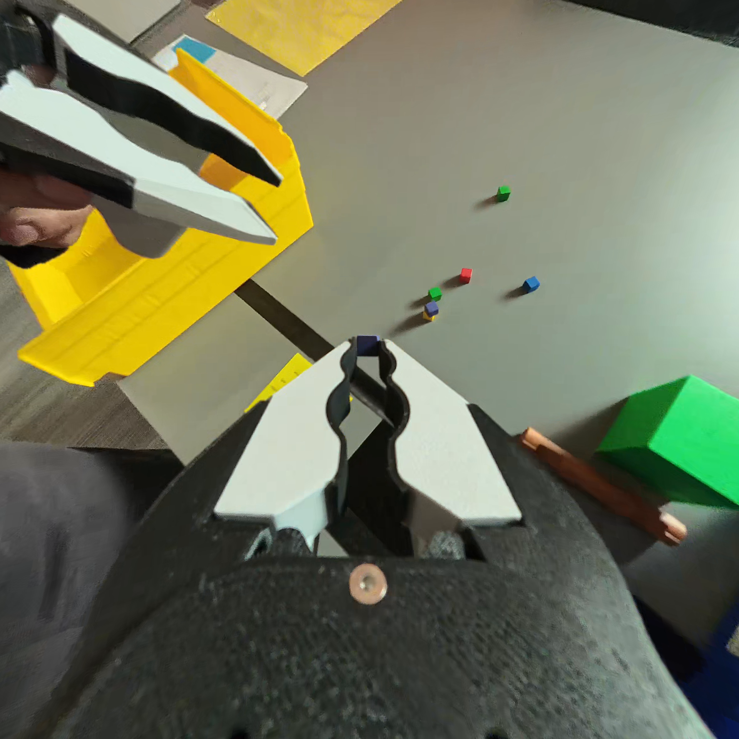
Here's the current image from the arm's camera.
Prompt: How far does the surface at (7, 517) lie from the point of view of this shot (inches)? Round it.
Response: 9 in

Prompt: How far does the surface at (13, 520) lie from the point of view of this shot (inches)? Round it.
Response: 9 in

Prompt: How far does the surface at (139, 249) lie from the point of view of this shot (inches)? Round it.
Response: 6 in

Prompt: How far does the surface at (666, 279) lie from the point of view of this shot (inches)? Round it.
Response: 12 in

Prompt: How far does the surface at (475, 303) lie from the point of view of this shot (inches)? Round it.
Response: 12 in

